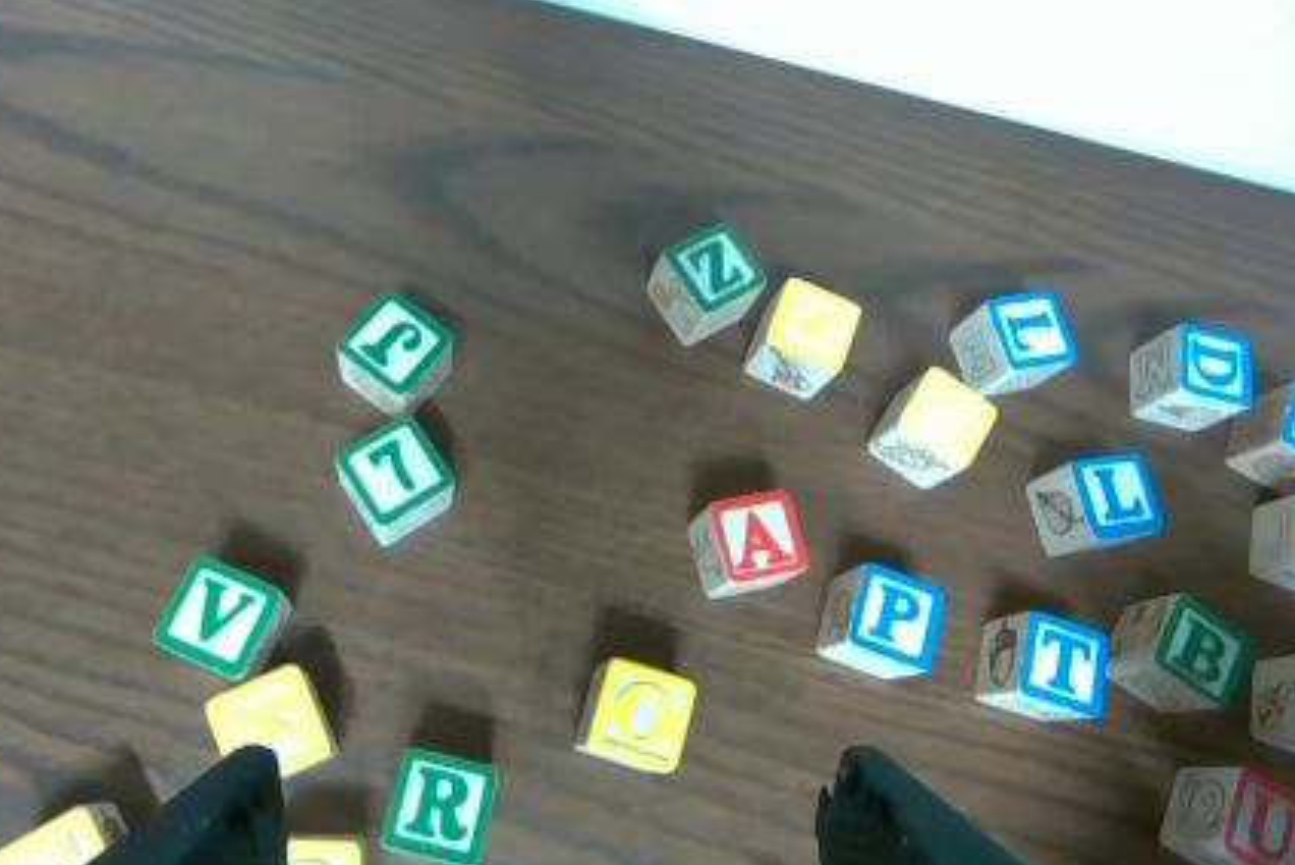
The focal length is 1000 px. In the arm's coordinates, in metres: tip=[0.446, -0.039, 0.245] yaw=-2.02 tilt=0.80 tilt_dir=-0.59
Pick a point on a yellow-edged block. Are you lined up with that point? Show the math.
Yellow-edged block: pixel (41, 860)
Where the gripper would land if it went straight down: (436, 801)
Error right in the image ~ -0.112 m
Error up in the image ~ -0.017 m
Image right, in the arm's axes = (cos(yaw), sin(yaw)) = (cos(-2.02), sin(-2.02)) = (-0.434, -0.901)
Image up, in the arm's axes = (-sin(yaw), cos(yaw)) = (0.901, -0.434)
Move = error right * image right + error up * image up = -0.112 * (-0.434, -0.901) + (-0.017) * (0.901, -0.434) = (0.033, 0.108) m
Goal = tip + move = (0.446, -0.039) + (0.033, 0.108) = (0.479, 0.069) m
Length of the move = sqrt(0.033**2 + 0.108**2) = 0.113 m
Lined up (within 0.02 m)? 0.113 >= 0.02, so no
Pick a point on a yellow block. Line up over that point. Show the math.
Yellow block: pixel (267, 713)
Where the gripper would land if it went straight down: (436, 801)
Error right in the image ~ -0.052 m
Error up in the image ~ 0.025 m
Image right, in the arm's axes = (cos(yaw), sin(yaw)) = (cos(-2.02), sin(-2.02)) = (-0.434, -0.901)
Image up, in the arm's axes = (-sin(yaw), cos(yaw)) = (0.901, -0.434)
Move = error right * image right + error up * image up = -0.052 * (-0.434, -0.901) + 0.025 * (0.901, -0.434) = (0.045, 0.036) m
Goal = tip + move = (0.446, -0.039) + (0.045, 0.036) = (0.491, -0.003) m
Length of the move = sqrt(0.045**2 + 0.036**2) = 0.058 m
Lined up before the move (within 0.02 m)? 0.058 >= 0.02, so no
